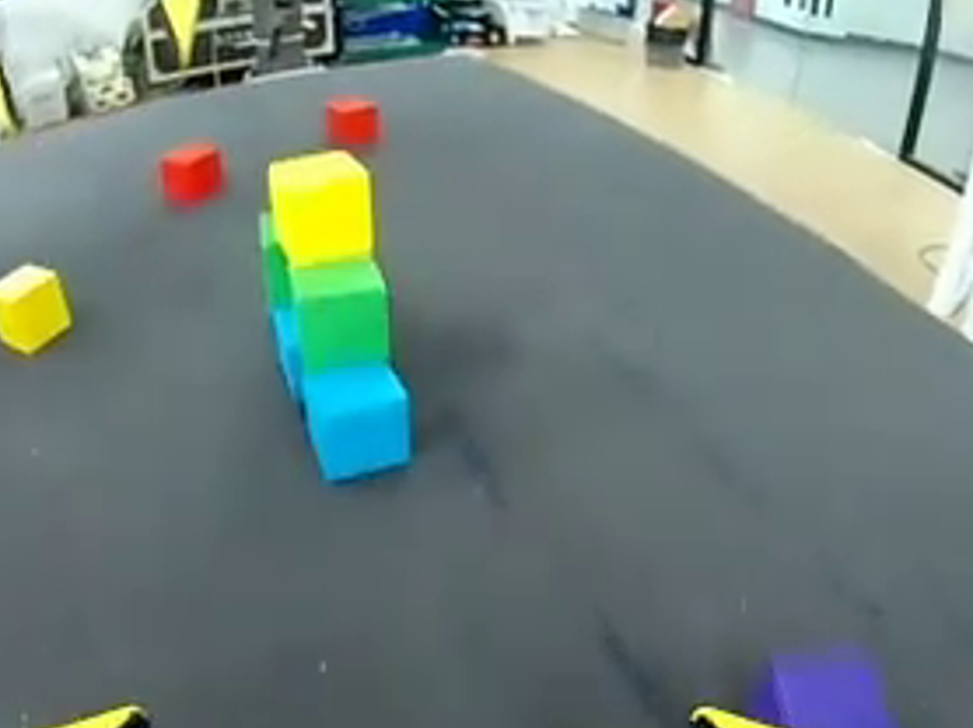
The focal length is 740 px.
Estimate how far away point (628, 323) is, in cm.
33.3
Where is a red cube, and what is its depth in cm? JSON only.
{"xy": [194, 169], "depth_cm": 43.1}
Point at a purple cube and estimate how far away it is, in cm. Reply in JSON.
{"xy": [824, 694], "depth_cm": 15.7}
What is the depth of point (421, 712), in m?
0.19
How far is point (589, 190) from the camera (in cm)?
45.0
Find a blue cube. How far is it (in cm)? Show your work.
Pixel: (358, 407)
Edge pixels: (352, 370), (367, 474)
Span in the image = √((367 - 352)² + (474 - 370)²) = 105 px
Physical span ≈ 3.6 cm
Depth = focal length · physical span / span in the image = 740 · 3.6 / 105 = 25.4 cm
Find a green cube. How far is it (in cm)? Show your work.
Pixel: (341, 302)
Edge pixels: (336, 262), (349, 366)
Span in the image = √((349 - 336)² + (366 - 262)²) = 105 px
Physical span ≈ 3.6 cm
Depth = focal length · physical span / span in the image = 740 · 3.6 / 105 = 25.4 cm
